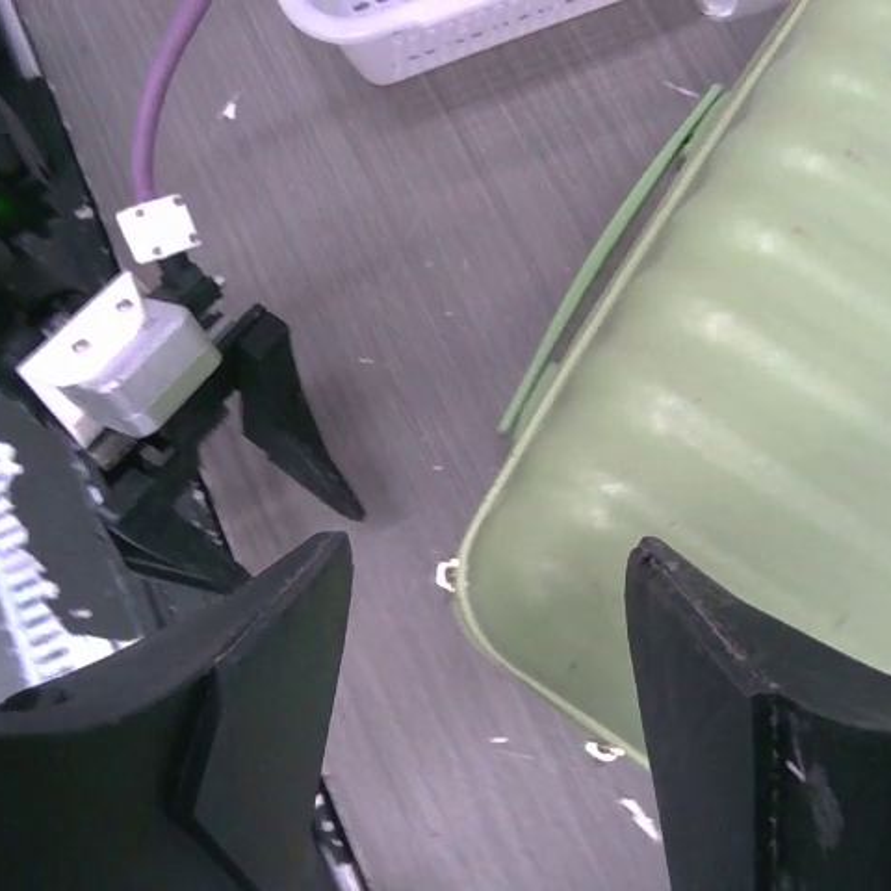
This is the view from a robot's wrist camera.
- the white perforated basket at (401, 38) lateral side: Left.
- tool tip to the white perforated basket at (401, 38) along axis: 37.7cm.
